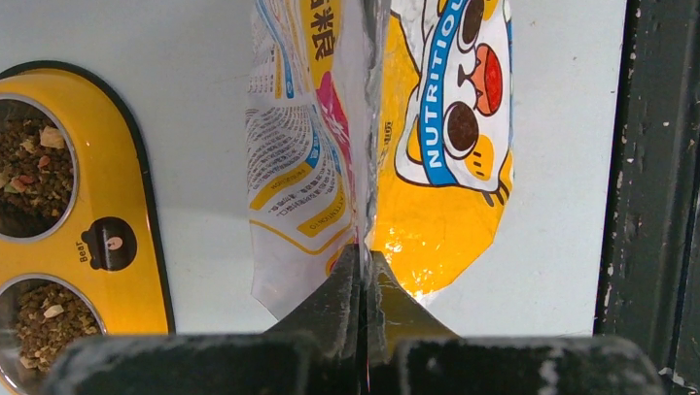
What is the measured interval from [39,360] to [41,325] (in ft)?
0.121

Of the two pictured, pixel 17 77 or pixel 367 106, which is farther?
pixel 17 77

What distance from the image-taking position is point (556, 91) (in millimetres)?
343

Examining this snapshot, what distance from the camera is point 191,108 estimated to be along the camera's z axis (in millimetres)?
411

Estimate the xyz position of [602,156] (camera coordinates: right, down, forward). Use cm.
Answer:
(21.3, -3.4, 34.0)

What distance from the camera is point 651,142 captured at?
330 millimetres

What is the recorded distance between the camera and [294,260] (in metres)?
0.173

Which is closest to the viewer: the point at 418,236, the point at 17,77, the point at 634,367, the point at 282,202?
the point at 634,367

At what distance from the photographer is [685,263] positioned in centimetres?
33.2

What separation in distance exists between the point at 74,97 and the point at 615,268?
51.6cm

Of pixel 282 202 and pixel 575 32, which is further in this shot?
pixel 575 32

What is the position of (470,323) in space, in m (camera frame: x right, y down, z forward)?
(0.111, 0.117, 0.377)

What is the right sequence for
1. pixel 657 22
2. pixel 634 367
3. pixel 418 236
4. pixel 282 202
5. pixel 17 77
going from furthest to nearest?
pixel 17 77 → pixel 657 22 → pixel 282 202 → pixel 418 236 → pixel 634 367

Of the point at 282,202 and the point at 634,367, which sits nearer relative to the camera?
the point at 634,367

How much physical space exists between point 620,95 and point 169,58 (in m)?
0.406

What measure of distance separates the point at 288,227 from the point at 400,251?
2.04 inches

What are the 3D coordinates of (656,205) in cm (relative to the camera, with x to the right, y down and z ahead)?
(25.7, 0.6, 33.3)

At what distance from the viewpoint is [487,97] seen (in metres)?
0.203

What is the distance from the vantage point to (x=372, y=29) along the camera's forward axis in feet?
0.362

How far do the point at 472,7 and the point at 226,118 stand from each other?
0.928 ft

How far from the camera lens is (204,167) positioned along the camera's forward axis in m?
0.415

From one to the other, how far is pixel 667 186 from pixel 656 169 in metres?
0.017

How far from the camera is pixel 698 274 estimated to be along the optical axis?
33.1 centimetres
